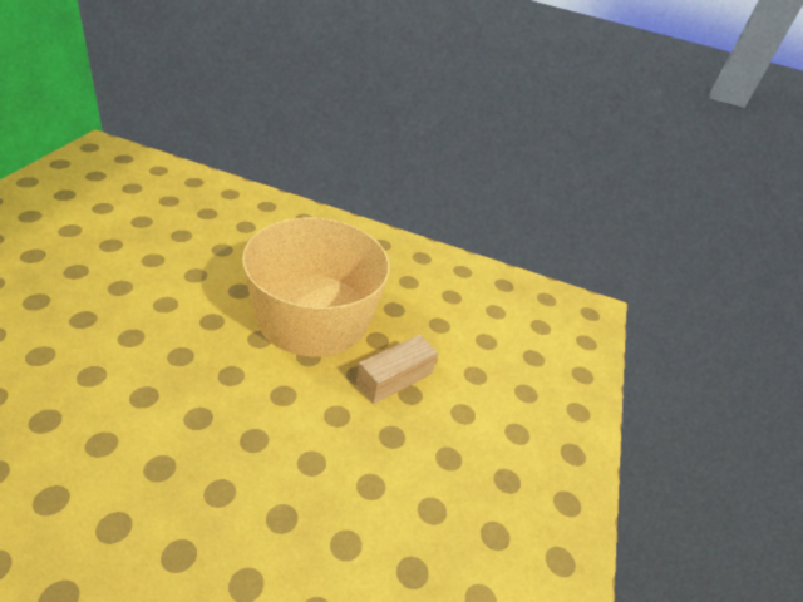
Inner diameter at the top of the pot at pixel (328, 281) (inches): 5.2
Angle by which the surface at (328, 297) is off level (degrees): 0
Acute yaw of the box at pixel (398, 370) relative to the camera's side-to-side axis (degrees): 38
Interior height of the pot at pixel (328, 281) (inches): 2.6
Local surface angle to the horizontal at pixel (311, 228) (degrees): 83
